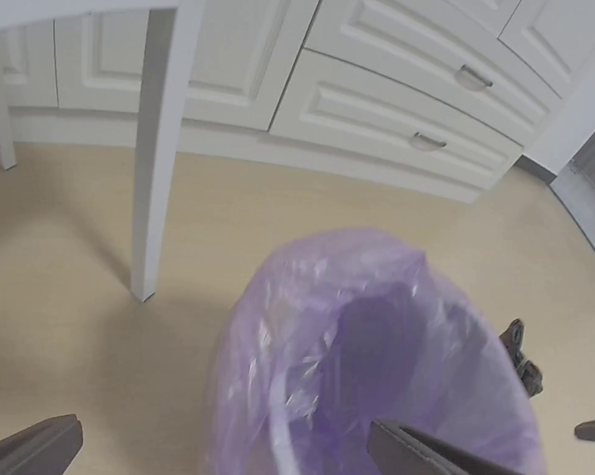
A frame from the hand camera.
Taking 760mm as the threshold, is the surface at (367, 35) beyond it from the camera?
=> no
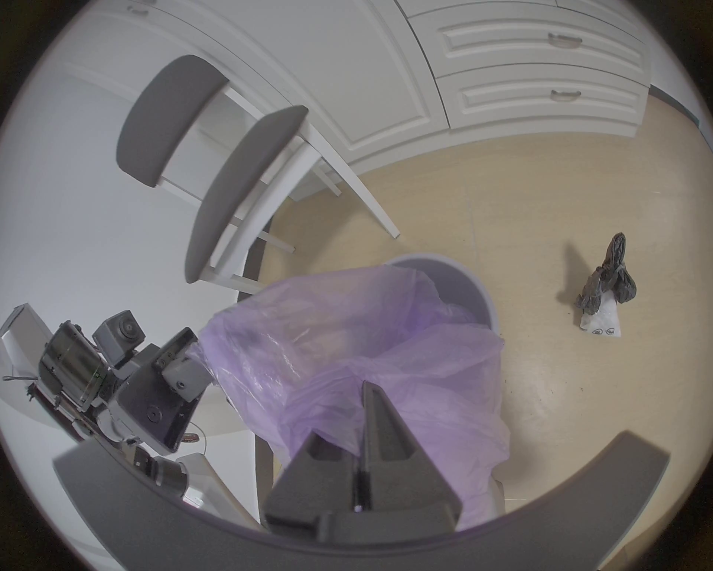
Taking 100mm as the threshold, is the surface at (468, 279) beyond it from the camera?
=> yes
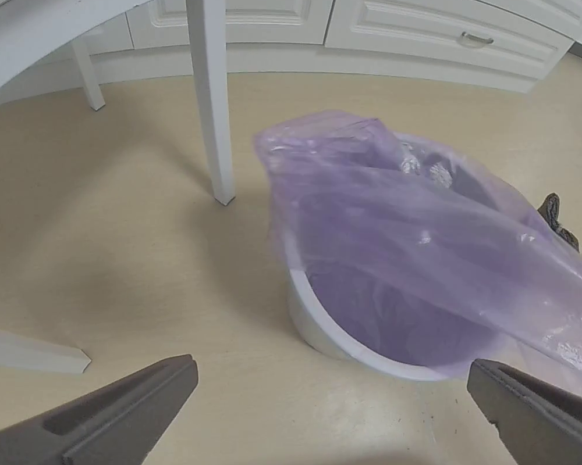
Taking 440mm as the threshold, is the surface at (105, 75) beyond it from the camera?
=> yes
